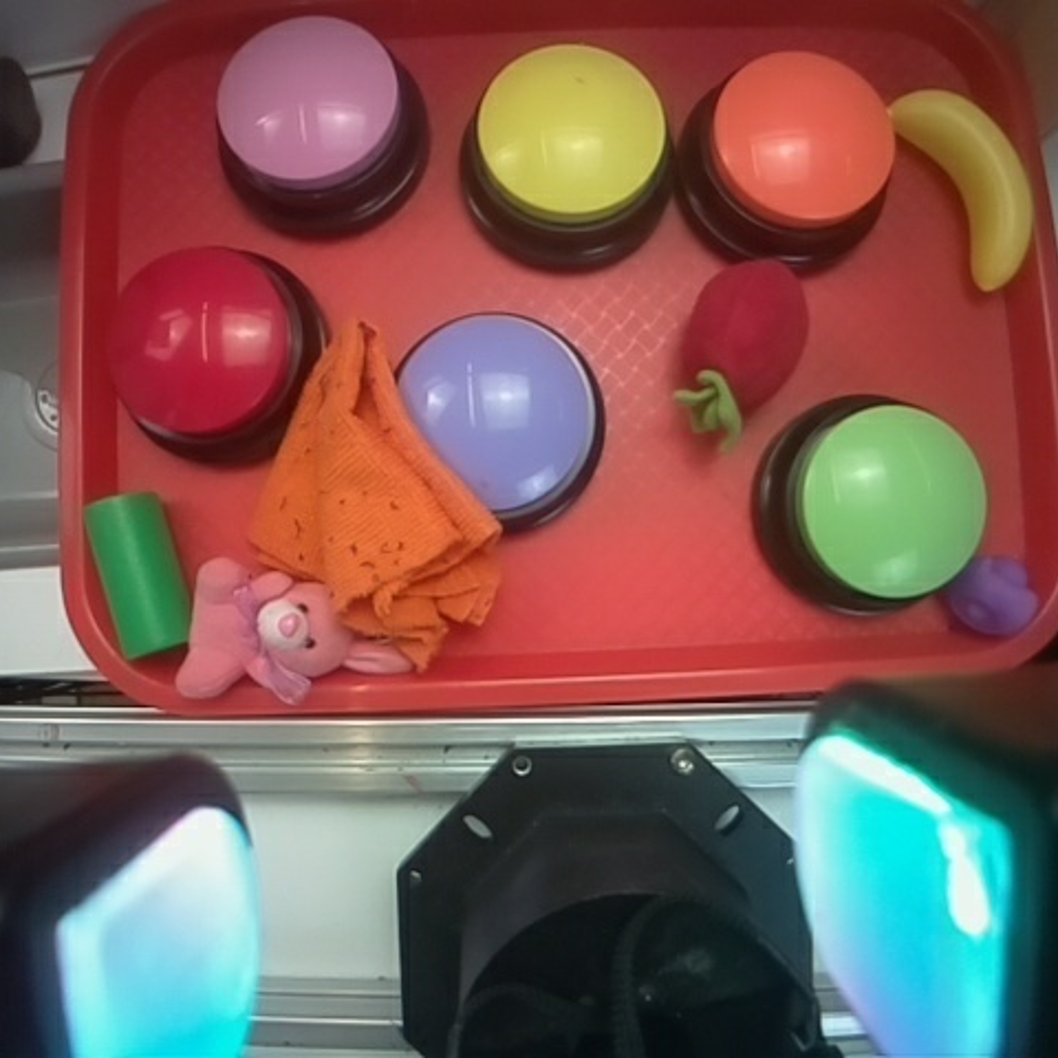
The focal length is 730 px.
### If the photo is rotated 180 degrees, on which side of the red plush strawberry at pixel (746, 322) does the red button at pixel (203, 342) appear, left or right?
right

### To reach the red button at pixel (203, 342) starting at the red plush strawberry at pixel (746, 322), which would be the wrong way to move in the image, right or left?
right

